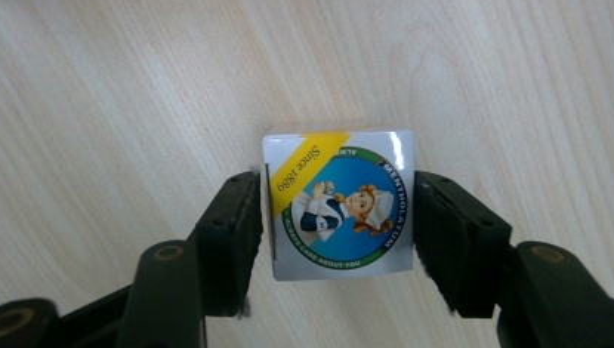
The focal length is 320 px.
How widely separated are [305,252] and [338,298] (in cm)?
9.6

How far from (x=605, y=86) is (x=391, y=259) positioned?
5.99 inches

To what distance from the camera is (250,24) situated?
0.468ft

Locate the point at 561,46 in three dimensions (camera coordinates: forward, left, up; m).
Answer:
(0.150, -0.120, 0.060)

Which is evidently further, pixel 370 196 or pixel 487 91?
pixel 487 91

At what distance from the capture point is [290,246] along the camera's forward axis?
90 millimetres

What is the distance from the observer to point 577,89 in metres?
0.155

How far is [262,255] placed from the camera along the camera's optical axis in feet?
0.547

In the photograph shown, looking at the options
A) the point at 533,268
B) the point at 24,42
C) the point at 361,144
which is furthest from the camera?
the point at 24,42

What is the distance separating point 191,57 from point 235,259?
0.109m

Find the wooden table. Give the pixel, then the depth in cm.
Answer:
(144,85), 14.6 cm

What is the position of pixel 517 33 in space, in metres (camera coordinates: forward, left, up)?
(0.148, -0.098, 0.065)

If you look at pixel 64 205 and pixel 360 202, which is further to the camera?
pixel 64 205

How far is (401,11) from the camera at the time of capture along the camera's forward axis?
0.144m

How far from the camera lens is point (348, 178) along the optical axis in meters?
0.088

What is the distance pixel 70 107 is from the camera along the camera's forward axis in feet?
0.483

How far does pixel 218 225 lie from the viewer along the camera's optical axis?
0.230 ft

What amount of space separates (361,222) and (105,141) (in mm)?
130

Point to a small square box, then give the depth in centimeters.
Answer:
(338, 153), 8.7 centimeters
